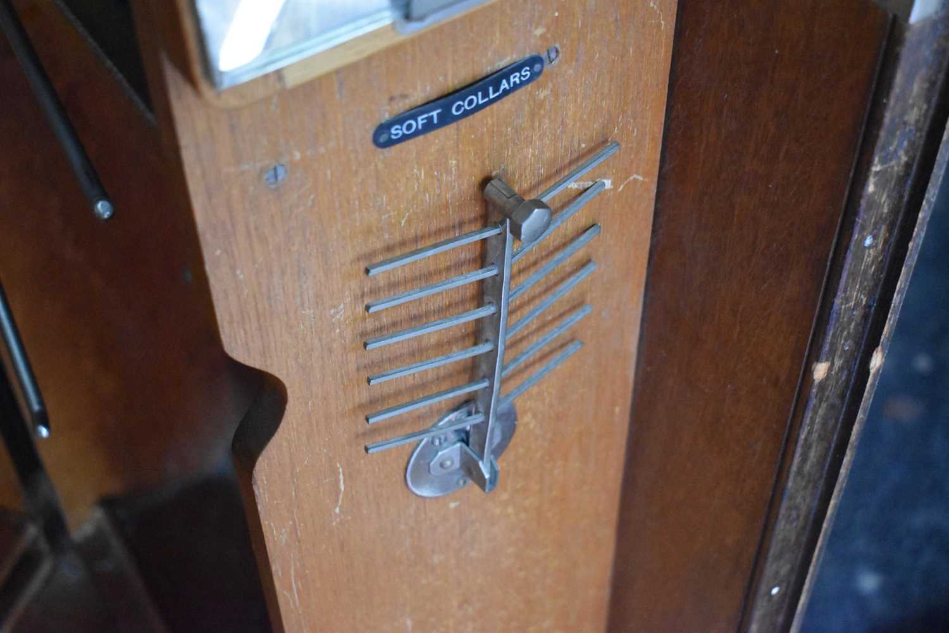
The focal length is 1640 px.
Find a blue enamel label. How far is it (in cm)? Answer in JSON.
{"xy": [457, 102], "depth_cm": 70.7}
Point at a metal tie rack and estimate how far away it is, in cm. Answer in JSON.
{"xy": [489, 407], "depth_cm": 81.4}
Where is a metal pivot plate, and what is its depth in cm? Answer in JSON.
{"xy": [447, 452], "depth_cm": 84.2}
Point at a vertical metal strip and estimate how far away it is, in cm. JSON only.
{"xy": [496, 355], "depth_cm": 79.3}
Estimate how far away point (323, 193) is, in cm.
70.0
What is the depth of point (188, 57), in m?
0.617
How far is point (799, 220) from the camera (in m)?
0.781
